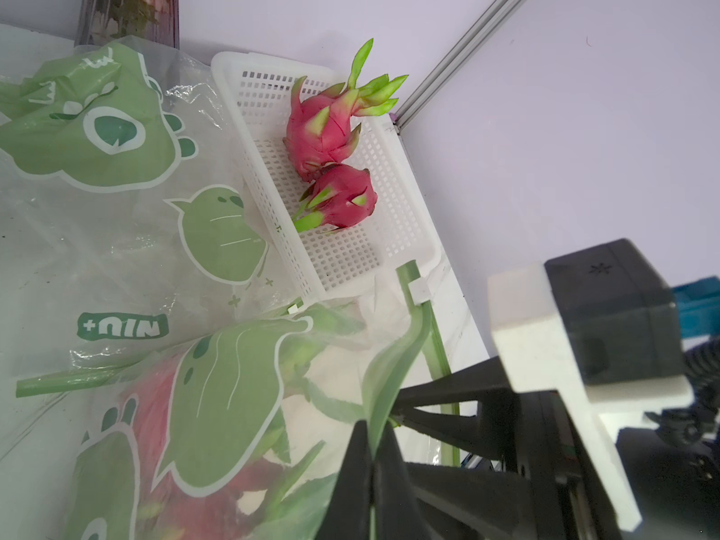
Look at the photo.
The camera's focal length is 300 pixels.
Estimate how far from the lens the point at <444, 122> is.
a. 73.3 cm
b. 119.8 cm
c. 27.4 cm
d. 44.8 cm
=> a. 73.3 cm
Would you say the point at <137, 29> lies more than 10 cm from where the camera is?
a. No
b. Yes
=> b. Yes
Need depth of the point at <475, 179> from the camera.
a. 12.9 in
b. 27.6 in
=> b. 27.6 in
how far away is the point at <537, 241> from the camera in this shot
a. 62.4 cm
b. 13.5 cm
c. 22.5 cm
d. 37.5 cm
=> a. 62.4 cm
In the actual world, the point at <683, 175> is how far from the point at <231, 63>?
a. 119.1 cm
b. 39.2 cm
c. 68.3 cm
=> c. 68.3 cm
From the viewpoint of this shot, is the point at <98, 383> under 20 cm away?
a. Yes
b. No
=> b. No
